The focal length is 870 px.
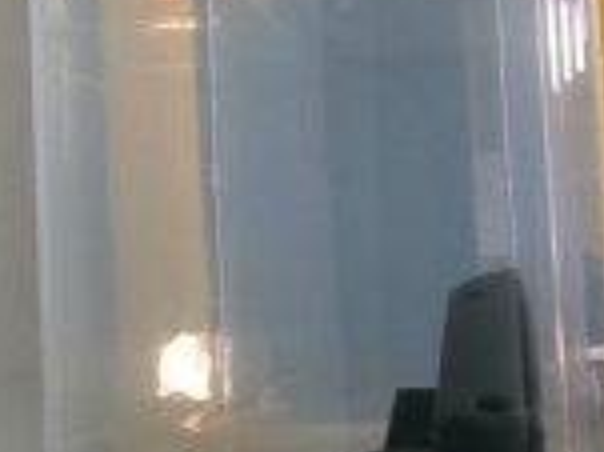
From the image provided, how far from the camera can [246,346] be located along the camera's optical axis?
18.5 cm

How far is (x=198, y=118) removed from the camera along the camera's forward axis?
0.612 ft

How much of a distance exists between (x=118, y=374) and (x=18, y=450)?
0.089 ft

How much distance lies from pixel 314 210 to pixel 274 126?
0.019 metres

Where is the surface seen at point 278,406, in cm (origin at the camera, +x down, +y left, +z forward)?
(3.7, 0.4, 18.4)

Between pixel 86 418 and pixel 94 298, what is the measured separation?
0.90 inches

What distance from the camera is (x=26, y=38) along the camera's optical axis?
0.182 m

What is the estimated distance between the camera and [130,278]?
184 millimetres

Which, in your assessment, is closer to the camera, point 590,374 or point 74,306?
point 590,374

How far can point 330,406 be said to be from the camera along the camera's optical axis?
183 mm

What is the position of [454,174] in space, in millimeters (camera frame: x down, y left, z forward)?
(-11, -31, 178)

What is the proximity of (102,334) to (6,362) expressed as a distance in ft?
0.080

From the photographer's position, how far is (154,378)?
18.2 cm

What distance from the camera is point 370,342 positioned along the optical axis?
0.181 meters

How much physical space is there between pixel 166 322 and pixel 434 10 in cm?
8.3

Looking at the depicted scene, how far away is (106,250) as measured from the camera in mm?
182

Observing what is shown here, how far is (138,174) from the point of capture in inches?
7.31

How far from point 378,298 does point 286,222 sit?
0.024 meters

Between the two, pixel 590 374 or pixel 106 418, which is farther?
pixel 106 418

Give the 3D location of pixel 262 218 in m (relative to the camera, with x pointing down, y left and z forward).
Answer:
(-0.001, 0.007, 0.185)
